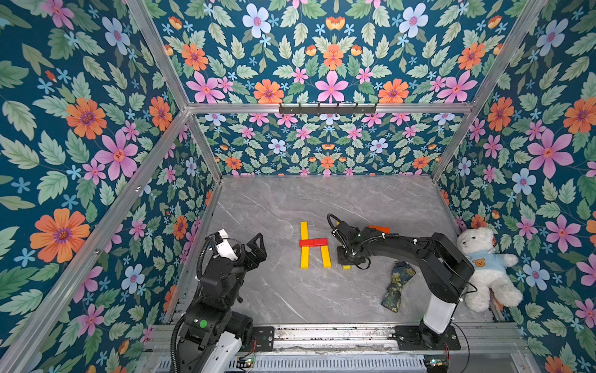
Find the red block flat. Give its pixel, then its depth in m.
(303, 243), 0.982 m
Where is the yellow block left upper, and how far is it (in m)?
(304, 258), 0.917 m
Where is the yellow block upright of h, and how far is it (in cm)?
(304, 226), 102.1 cm
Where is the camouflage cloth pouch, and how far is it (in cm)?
(392, 297), 81.1 cm
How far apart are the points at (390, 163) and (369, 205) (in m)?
0.272
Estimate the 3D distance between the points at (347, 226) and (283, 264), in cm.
34.1
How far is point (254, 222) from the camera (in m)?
1.050
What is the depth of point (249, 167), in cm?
122.1
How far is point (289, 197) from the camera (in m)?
1.141
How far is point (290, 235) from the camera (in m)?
1.006
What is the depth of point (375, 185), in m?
1.188
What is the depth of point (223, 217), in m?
1.071
